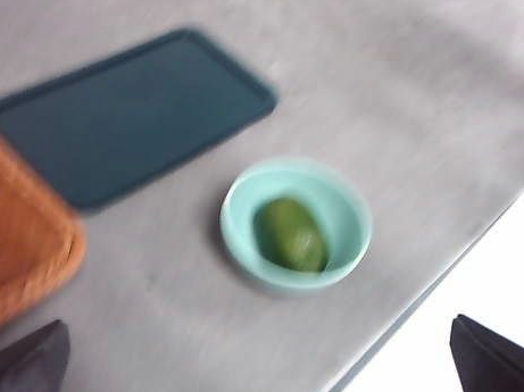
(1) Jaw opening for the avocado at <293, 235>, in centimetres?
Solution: Somewhere near 5.6 cm.
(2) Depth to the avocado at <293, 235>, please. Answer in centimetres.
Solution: It's roughly 43.2 cm from the lens.
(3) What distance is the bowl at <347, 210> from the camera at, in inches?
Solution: I'd say 17.8 in.
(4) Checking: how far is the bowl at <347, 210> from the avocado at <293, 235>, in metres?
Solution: I'd say 0.056 m.
